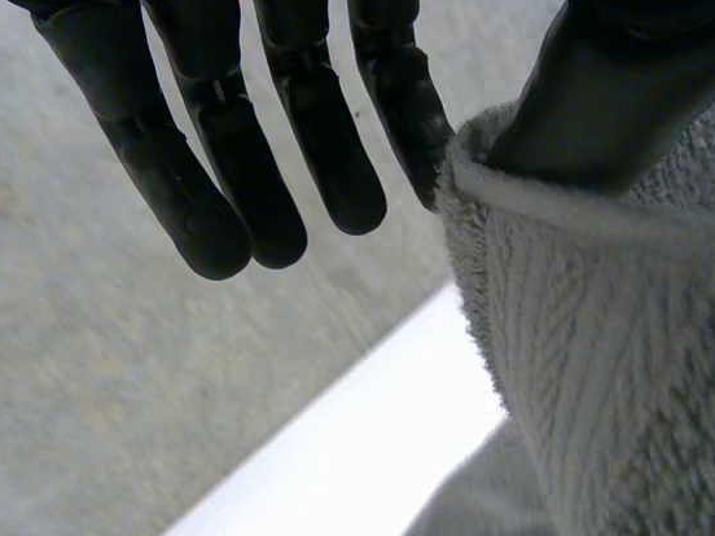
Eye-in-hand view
(1) Report the depth value at the spot at pixel (428,341). (in centimeters) Just the number.
Solution: 64.0
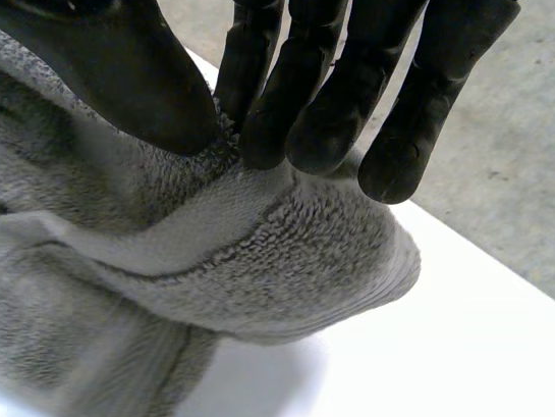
(2) Report the depth value at the spot at pixel (544,170). (in centimeters) Just the number.
Solution: 58.9
